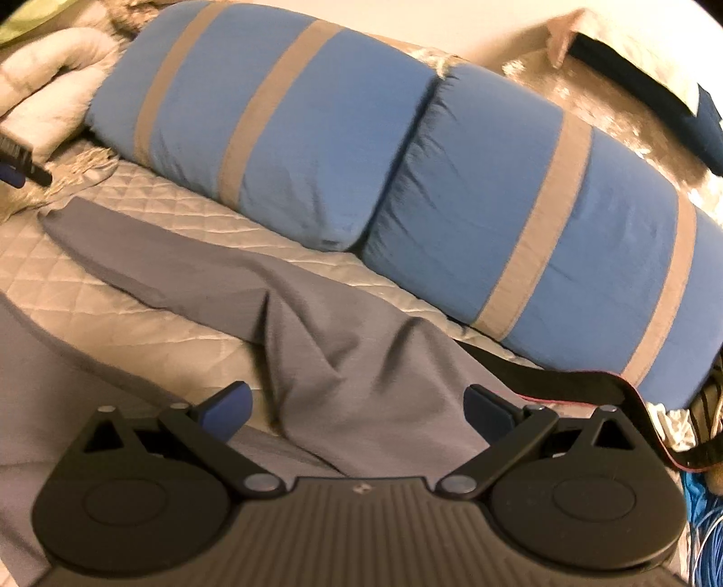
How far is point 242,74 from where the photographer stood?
1.211ft

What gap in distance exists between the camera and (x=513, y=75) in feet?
1.261

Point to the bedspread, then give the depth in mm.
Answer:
[180,214], 399 mm

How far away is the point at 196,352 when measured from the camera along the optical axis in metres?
0.231

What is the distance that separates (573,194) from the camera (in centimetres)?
32.1

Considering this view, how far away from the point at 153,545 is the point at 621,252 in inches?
18.06

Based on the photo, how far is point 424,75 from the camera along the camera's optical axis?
388 millimetres

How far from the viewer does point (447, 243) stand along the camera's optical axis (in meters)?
0.375

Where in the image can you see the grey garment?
(343, 361)

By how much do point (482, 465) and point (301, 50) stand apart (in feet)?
1.653

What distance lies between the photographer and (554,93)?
38.2cm

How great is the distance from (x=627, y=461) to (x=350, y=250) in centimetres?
41.3

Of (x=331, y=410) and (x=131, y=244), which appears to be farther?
(x=131, y=244)

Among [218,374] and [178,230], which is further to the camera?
[178,230]

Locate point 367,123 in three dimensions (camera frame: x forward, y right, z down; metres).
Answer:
(0.380, 0.011, -0.233)

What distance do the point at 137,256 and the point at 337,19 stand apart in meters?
0.730

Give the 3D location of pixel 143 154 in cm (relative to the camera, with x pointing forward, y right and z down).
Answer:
(43.2, -36.0, -25.6)

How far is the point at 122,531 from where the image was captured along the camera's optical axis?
3.6 cm

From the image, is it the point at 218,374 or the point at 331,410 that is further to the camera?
the point at 218,374
